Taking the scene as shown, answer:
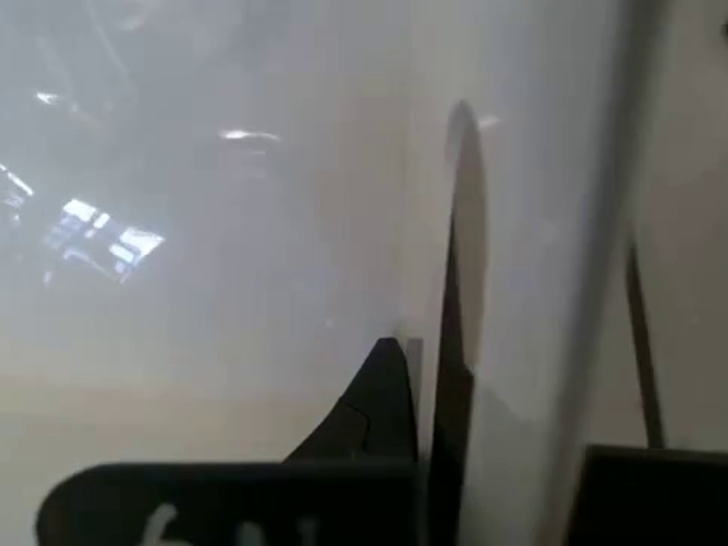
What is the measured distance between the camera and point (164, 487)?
3.5 centimetres

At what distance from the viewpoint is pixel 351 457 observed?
5.8cm

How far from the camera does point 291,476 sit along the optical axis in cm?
3.5

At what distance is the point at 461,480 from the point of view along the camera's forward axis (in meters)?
0.063

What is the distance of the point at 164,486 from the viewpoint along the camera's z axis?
0.035 metres

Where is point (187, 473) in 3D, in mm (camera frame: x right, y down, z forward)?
(-13, 14, 34)

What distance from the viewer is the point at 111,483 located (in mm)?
35

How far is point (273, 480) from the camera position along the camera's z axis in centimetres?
3.5

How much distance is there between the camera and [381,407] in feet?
0.235

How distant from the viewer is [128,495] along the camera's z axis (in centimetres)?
3.5
